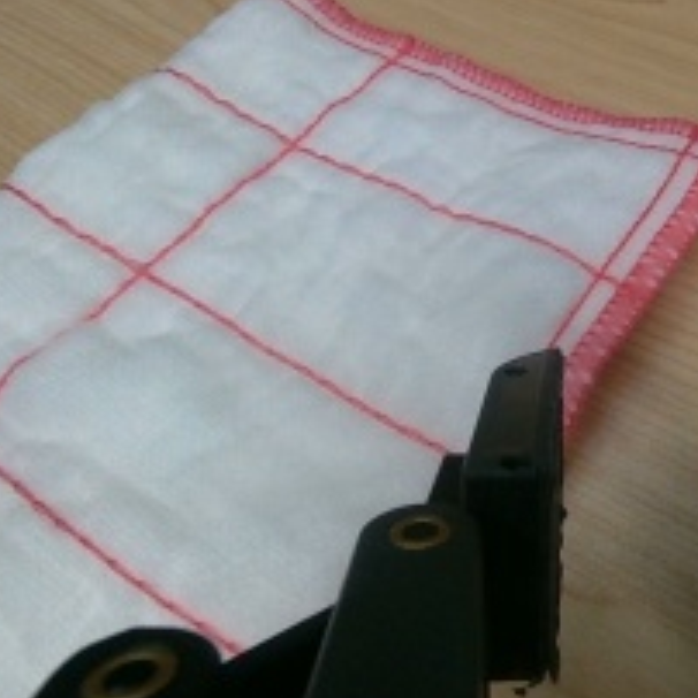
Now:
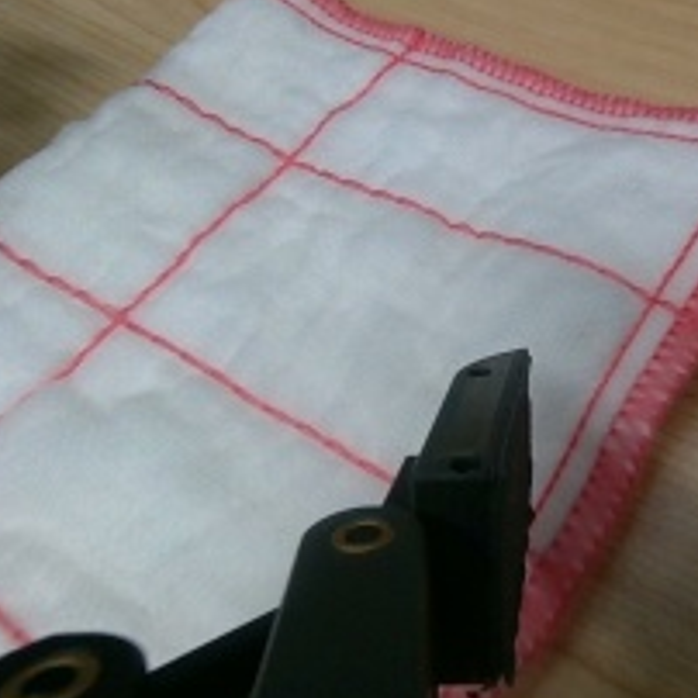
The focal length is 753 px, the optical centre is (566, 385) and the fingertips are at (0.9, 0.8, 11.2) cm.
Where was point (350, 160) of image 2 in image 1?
[346, 147]
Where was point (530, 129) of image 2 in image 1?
[503, 129]
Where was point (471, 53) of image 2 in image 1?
[455, 61]
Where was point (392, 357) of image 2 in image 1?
[378, 314]
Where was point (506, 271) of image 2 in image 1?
[477, 246]
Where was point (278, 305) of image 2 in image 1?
[281, 267]
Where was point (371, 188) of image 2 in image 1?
[364, 172]
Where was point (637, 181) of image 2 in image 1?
[592, 177]
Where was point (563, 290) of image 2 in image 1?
[525, 264]
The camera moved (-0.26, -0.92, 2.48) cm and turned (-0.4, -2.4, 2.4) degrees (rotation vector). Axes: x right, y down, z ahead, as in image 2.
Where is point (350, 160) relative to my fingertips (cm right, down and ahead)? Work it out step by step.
Match in image 1: (346, 147)
Lens distortion: small
Without the rotation = (346, 147) rotated by (0.4, 2.4, -2.4) degrees = (370, 153)
Parallax in x = 370 - 350 = 20 px
Pixels from centre = 370 - 566 = -196 px
Depth = (focal length × move right - pixels from centre × move ahead) / parallax = (753 × (-0.26) - (-196) × 2.48) / 20 = (-195.78 - (-486.08)) / 20 = 290.3 / 20 = 14.5 cm
Right of the camera = (x - centre x) × depth / focal length = (350 - 566) × 14.5 / 753 = -4.2 cm
Down from the camera = (y - centre y) × depth / focal length = (160 - 385) × 14.5 / 753 = -4.3 cm
From the fingertips = (right, down, depth) - fingertips = (-4.2, -4.3, 14.5) - (0.9, 0.8, 11.2) = (-5.1, -5.1, 3.3) cm
Between the fingers? no
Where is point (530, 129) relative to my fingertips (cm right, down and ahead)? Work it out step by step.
Match in image 1: (503, 129)
Lens distortion: small
Without the rotation = (503, 129) rotated by (0.4, 2.4, -2.4) degrees = (524, 126)
Parallax in x = 524 - 530 = -6 px, too small to triangulate
Depth by eye ≈ 15.1 cm
Right of the camera = (x - centre x) × depth / focal length = (530 - 566) × 15.1 / 753 = -0.7 cm
Down from the camera = (y - centre y) × depth / focal length = (129 - 385) × 15.1 / 753 = -5.1 cm
From the fingertips = (right, down, depth) - fingertips = (-0.7, -5.1, 15.1) - (0.9, 0.8, 11.2) = (-1.6, -5.9, 3.9) cm
Between the fingers? no
